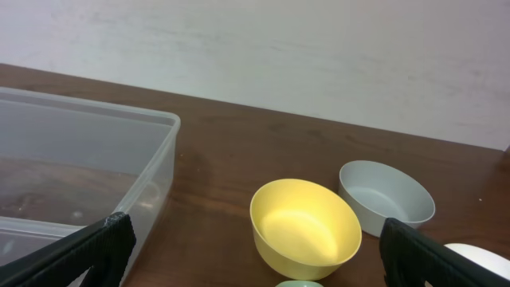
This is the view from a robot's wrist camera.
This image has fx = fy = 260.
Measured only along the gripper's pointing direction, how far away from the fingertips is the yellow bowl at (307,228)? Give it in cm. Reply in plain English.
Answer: Measured along the approach axis, the fingertips are short of the yellow bowl at (307,228) by 17.3 cm.
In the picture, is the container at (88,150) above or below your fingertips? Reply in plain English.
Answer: In the picture, the container at (88,150) is above the fingertips.
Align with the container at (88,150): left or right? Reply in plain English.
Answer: Measured against the claw, the container at (88,150) lies left.
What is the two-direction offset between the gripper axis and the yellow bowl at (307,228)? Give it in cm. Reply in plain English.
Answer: In gripper coordinates, pointing the fingers straight at the yellow bowl at (307,228) calls for a shift of 6.6 cm right and 15.6 cm down.
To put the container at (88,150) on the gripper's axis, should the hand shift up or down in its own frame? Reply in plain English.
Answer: For pointing at the container at (88,150), the required vertical shift in the tool frame is down.
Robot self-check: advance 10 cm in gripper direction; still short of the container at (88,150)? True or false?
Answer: true
